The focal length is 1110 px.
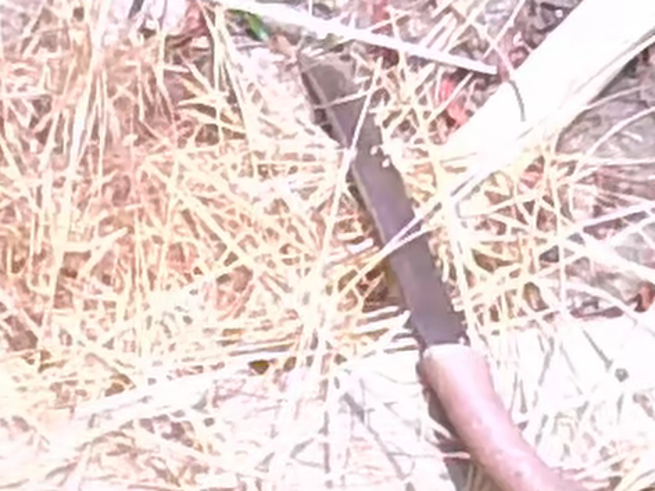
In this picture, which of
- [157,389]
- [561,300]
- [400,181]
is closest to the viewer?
[157,389]

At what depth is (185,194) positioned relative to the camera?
719 millimetres

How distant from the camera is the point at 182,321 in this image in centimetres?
67.9

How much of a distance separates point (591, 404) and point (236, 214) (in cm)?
24.8

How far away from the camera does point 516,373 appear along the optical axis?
656mm

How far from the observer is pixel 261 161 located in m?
0.755

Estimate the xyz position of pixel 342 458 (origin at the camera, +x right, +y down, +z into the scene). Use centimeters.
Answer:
(0.8, 11.9, 63.4)

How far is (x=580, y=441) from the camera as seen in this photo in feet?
2.134

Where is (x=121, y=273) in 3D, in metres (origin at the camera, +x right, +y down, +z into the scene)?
(-0.127, 0.017, 0.684)

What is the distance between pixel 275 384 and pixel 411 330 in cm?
9.0

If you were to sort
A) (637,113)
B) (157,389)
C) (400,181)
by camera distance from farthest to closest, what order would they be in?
(637,113), (400,181), (157,389)

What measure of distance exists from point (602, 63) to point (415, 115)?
0.457ft

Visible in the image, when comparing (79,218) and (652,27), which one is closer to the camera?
(79,218)

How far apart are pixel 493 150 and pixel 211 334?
0.239 m

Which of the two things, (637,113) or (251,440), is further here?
(637,113)

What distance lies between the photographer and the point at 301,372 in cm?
63.6

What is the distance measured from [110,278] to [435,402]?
0.693 feet

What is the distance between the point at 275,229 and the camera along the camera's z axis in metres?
0.716

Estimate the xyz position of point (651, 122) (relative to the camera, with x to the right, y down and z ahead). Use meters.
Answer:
(0.243, -0.092, 0.833)

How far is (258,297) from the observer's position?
687 millimetres

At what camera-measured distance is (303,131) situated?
79.2cm

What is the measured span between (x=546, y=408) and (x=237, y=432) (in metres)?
0.178

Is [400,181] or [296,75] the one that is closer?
[400,181]
